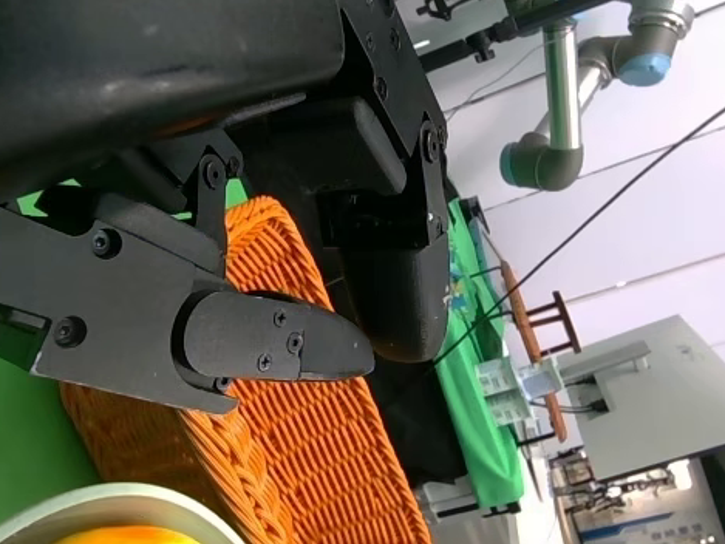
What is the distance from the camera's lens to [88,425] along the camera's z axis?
0.265 m

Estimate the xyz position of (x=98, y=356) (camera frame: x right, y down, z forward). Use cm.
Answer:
(-3.9, 1.2, 9.0)

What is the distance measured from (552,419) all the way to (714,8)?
128.6 centimetres

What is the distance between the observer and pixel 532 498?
3.983ft

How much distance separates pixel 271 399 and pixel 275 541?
16.3cm

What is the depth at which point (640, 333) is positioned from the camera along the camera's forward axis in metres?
1.507

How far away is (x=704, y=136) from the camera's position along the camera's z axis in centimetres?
173.1

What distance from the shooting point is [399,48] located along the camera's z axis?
0.416 ft

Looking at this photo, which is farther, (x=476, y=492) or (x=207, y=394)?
(x=476, y=492)

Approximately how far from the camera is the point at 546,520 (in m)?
1.323

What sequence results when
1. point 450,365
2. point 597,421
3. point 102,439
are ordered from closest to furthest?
point 102,439
point 450,365
point 597,421

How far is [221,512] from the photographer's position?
0.764ft

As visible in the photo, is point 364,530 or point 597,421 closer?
point 364,530

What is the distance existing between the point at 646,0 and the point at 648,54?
0.418 feet

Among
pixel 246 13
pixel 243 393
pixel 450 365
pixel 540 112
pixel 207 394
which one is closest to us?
pixel 246 13

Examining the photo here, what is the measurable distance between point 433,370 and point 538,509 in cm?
57.4

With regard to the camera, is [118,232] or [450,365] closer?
[118,232]

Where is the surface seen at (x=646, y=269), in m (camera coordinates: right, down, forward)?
(0.886, -0.008, 1.883)

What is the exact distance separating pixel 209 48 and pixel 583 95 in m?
1.572

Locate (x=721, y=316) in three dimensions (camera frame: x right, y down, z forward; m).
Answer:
(1.160, 0.142, 1.954)

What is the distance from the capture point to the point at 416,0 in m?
1.325

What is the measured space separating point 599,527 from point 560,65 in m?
4.186

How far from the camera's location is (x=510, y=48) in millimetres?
1701
